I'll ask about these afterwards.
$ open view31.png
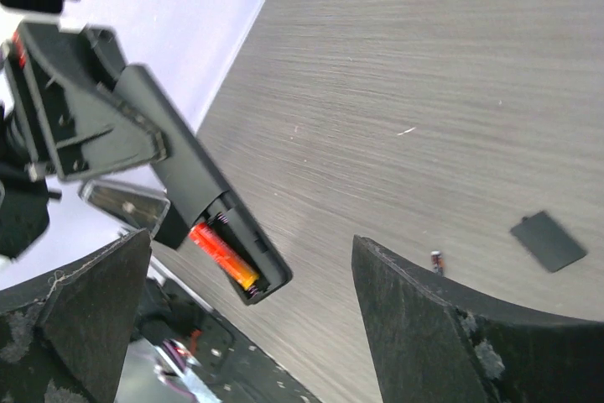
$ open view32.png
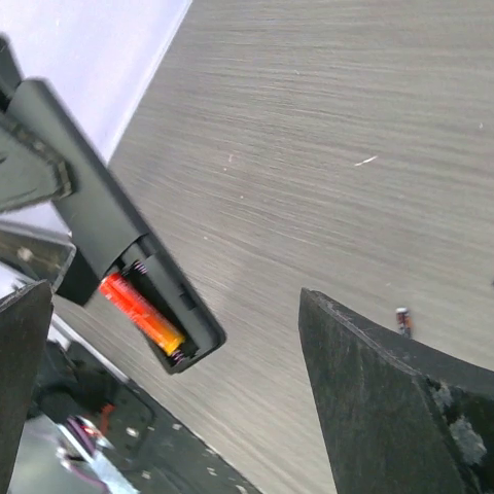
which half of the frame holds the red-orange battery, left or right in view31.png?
Left.

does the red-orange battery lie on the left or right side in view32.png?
Left.

